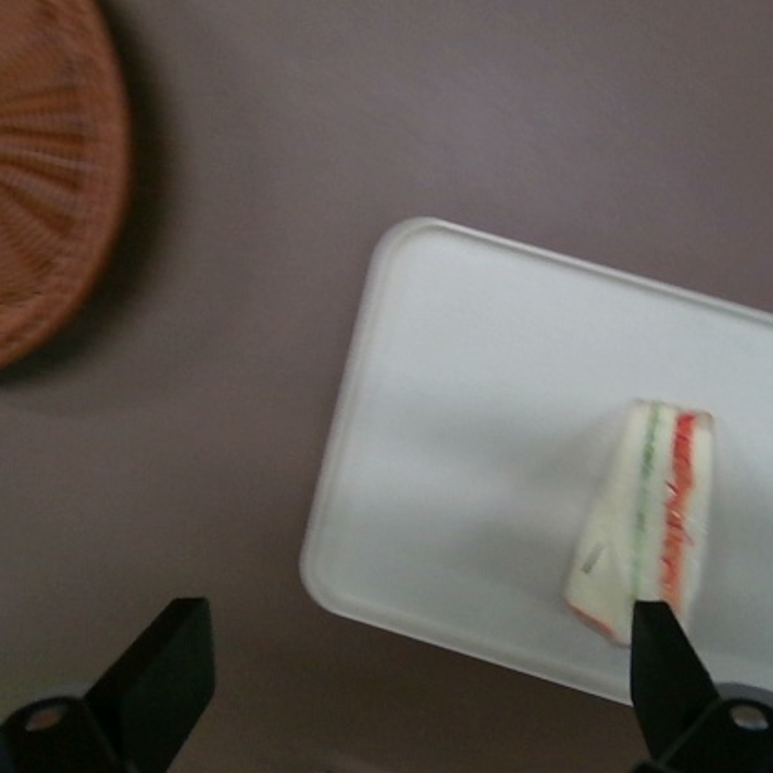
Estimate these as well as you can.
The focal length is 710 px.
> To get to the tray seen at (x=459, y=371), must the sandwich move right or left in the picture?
Left.
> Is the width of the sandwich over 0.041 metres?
Yes.
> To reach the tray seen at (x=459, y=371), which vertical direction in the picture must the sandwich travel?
Up.
